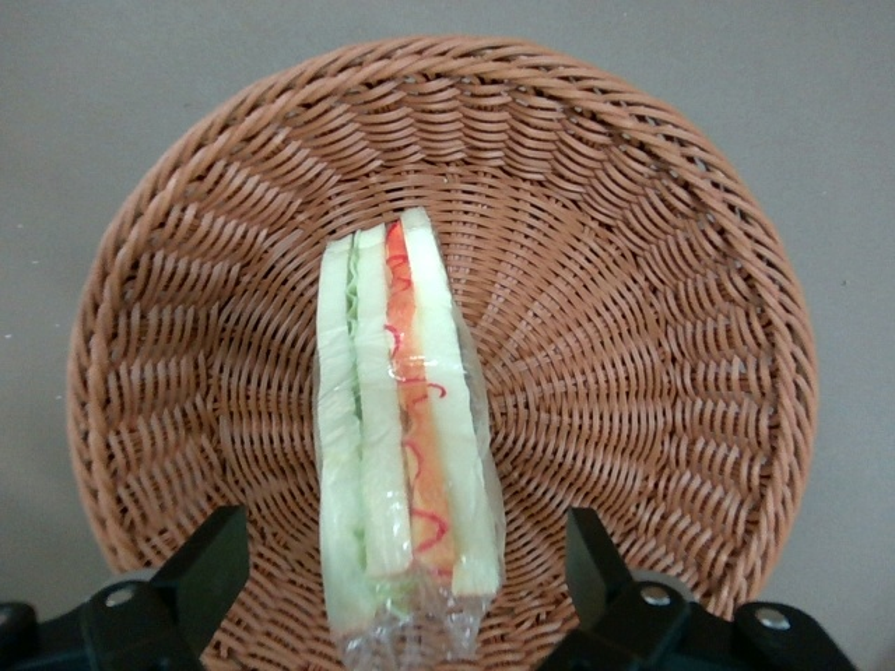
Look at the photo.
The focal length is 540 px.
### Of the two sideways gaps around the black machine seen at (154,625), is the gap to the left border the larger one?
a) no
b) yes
a) no

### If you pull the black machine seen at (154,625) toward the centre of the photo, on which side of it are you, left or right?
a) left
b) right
b) right

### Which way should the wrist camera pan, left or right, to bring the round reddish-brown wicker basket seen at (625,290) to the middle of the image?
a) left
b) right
b) right

